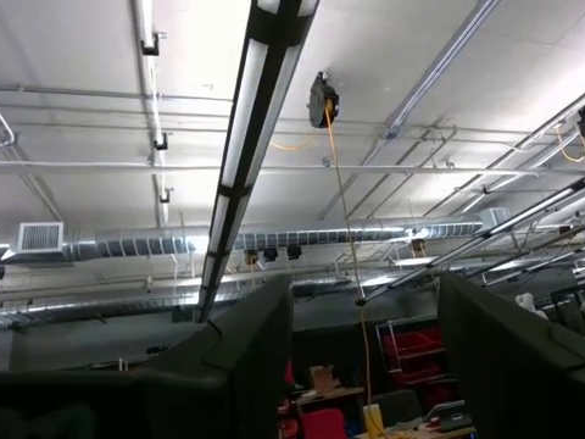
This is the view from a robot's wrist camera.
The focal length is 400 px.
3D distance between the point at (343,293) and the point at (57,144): 3.75m
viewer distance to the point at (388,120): 3.03m
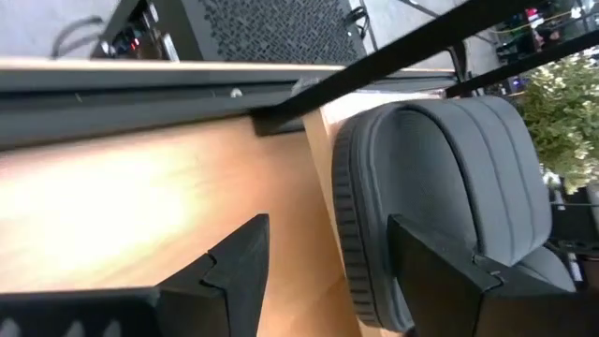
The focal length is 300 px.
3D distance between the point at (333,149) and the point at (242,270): 0.08m
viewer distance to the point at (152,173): 0.13m
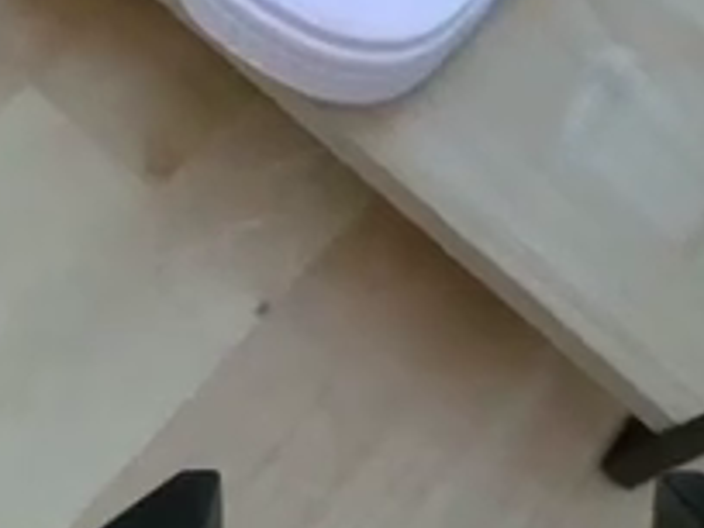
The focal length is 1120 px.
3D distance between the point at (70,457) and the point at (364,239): 0.11m
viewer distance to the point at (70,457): 0.29m
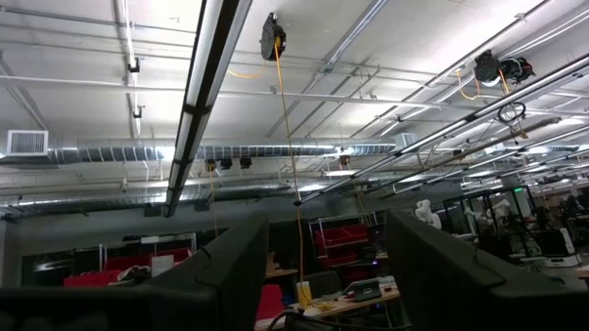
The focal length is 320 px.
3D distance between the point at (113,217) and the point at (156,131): 2.21m
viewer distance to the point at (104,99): 3.10m
